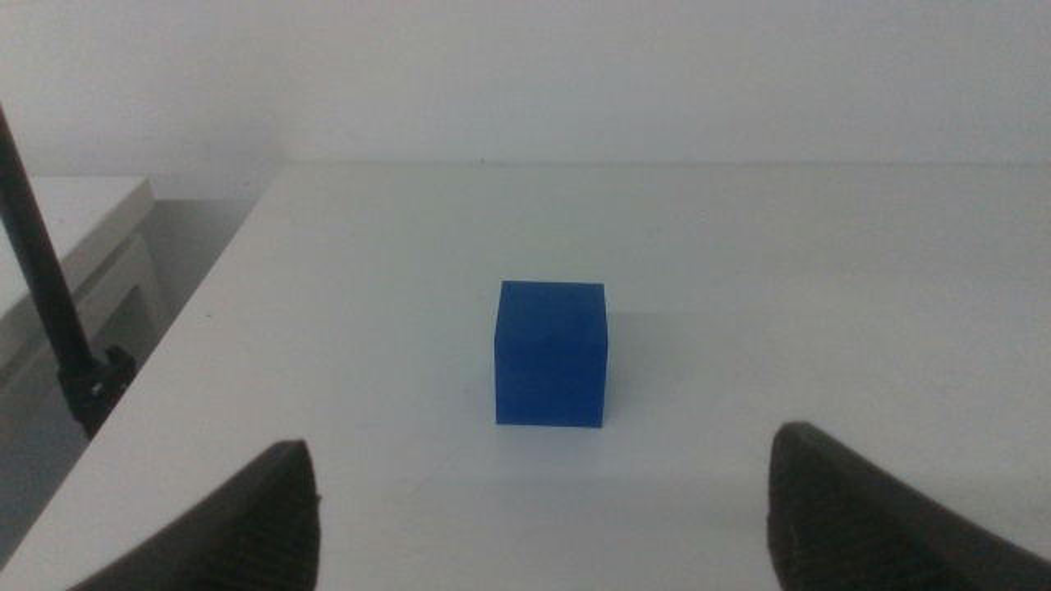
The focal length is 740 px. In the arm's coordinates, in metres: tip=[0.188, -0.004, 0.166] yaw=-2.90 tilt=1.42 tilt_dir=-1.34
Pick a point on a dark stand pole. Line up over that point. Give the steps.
Dark stand pole: at (48, 296)
Going straight down, the gripper lands: below the image
Offset right in the image ~ -0.281 m
Offset up in the image ~ 0.297 m
Image right, in the arm's axes = (cos(yaw), sin(yaw)) = (cos(-2.90), sin(-2.90)) = (-0.971, -0.239)
Image up, in the arm's axes = (-sin(yaw), cos(yaw)) = (0.239, -0.971)
Move = offset right * image right + offset up * image up = -0.281 * (-0.971, -0.239) + 0.297 * (0.239, -0.971) = (0.344, -0.221) m
New position = tip + move = (0.188, -0.004) + (0.344, -0.221) = (0.532, -0.225) m
Length of the move = sqrt(0.344**2 + (-0.221)**2) = 0.409 m
Lined up before the move (within 0.02 m)? 0.409 >= 0.02, so no
